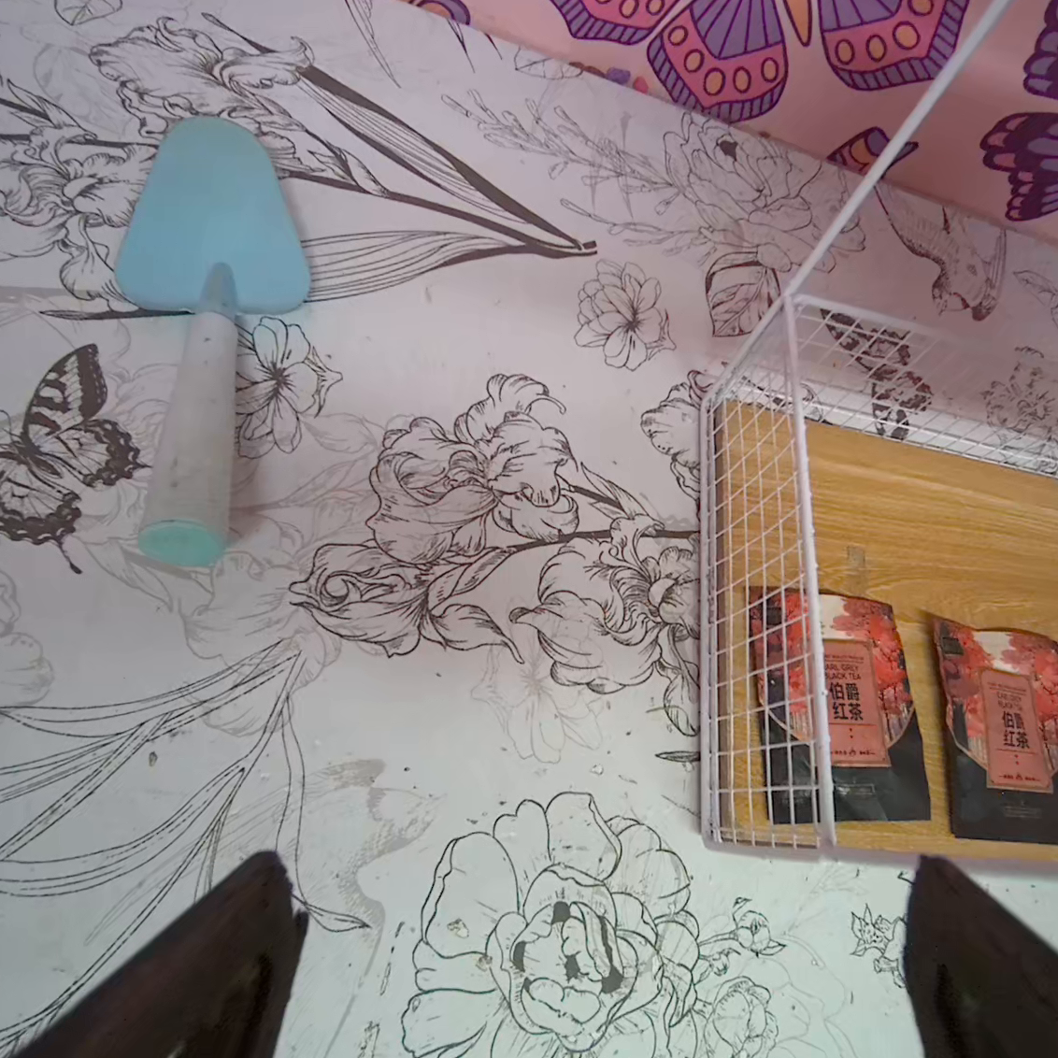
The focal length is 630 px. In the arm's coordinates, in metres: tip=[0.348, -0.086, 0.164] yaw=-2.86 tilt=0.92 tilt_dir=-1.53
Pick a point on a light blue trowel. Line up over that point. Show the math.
Light blue trowel: pixel (211, 259)
Where the gripper would land: (483, 856)
Error right in the image: about -0.132 m
Error up in the image: about 0.218 m
Image right, in the arm's axes = (cos(yaw), sin(yaw)) = (cos(-2.86), sin(-2.86)) = (-0.961, -0.278)
Image up, in the arm's axes = (-sin(yaw), cos(yaw)) = (0.278, -0.961)
Move = error right * image right + error up * image up = -0.132 * (-0.961, -0.278) + 0.218 * (0.278, -0.961) = (0.187, -0.173) m
Target = tip + move = (0.348, -0.086) + (0.187, -0.173) = (0.535, -0.259) m
Distance to move = sqrt(0.187^2 + (-0.173)^2) = 0.255 m
Lined up to begin with (within 0.02 m)? 0.255 >= 0.02, so no
